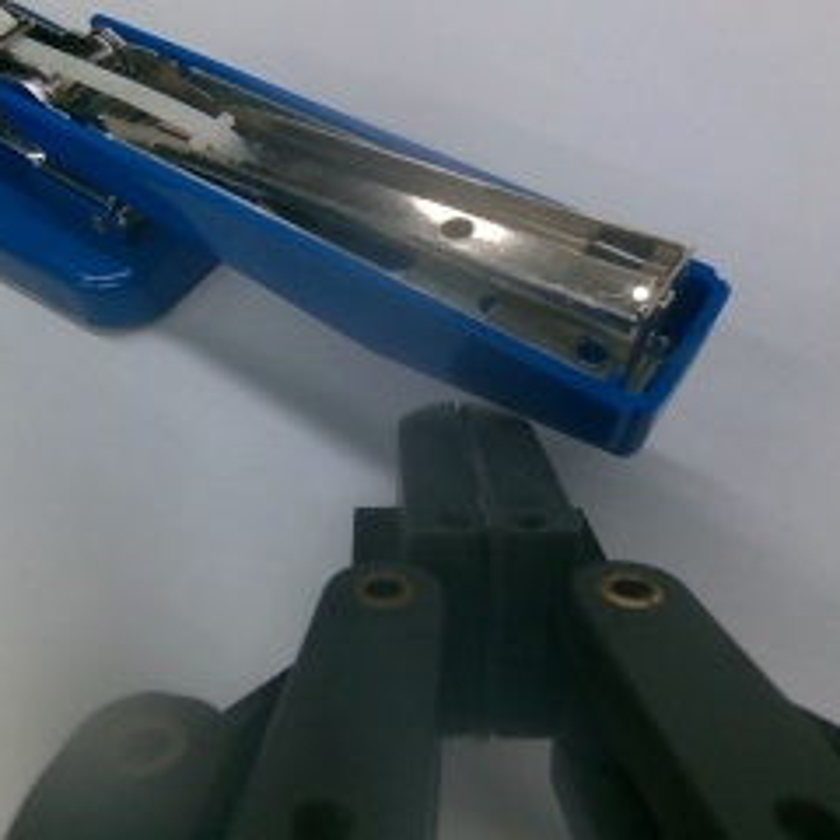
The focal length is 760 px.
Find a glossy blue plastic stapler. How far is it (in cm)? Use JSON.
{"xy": [99, 162], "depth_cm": 11.6}
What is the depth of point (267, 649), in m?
0.104
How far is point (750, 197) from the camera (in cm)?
14.7
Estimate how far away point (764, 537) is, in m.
0.111
